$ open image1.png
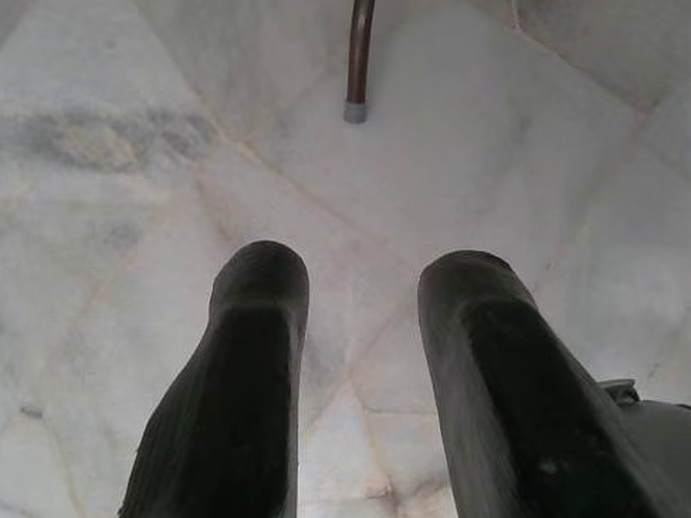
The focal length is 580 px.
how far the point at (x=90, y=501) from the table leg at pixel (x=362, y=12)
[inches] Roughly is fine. 24 inches
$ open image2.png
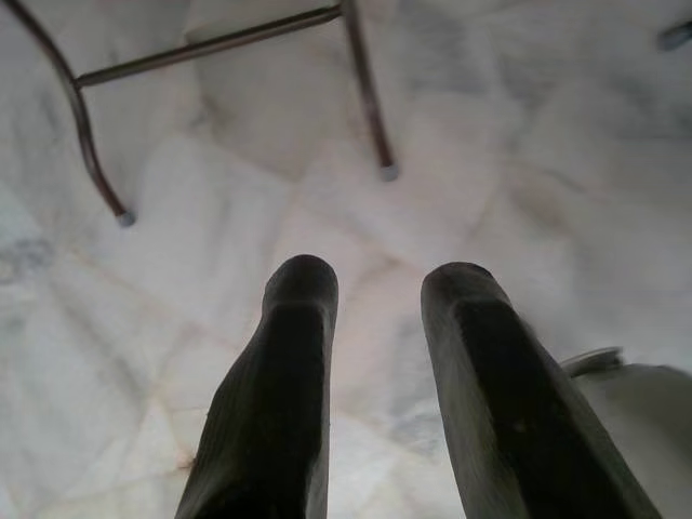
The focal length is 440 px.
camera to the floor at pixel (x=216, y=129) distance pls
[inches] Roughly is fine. 27 inches
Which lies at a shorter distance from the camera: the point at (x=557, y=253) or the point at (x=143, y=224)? the point at (x=557, y=253)
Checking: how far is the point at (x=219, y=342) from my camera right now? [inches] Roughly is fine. 26 inches
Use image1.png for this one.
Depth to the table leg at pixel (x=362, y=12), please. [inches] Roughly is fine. 21 inches
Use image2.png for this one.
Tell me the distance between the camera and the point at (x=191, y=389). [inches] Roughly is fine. 26 inches
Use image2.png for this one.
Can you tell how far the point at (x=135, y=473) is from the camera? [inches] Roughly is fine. 27 inches
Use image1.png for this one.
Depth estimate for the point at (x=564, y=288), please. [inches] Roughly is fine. 23 inches
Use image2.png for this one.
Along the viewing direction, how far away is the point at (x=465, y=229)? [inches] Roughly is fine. 23 inches
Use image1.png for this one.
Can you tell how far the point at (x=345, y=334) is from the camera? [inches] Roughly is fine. 24 inches
